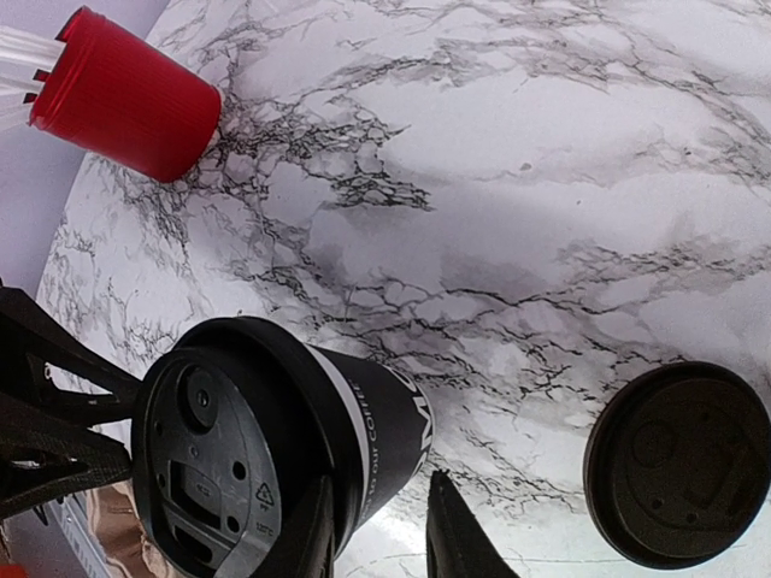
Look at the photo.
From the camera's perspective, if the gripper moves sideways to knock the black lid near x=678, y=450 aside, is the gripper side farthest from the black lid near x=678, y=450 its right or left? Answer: Left.
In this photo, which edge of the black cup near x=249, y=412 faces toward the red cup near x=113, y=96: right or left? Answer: Left.
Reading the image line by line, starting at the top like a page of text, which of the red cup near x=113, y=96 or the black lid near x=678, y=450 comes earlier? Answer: The red cup.
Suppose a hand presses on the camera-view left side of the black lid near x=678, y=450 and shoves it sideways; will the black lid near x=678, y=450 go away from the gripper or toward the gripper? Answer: Away from the gripper.
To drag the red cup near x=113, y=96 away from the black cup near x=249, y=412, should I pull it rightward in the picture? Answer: No.
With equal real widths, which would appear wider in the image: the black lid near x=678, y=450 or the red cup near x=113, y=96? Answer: The black lid.
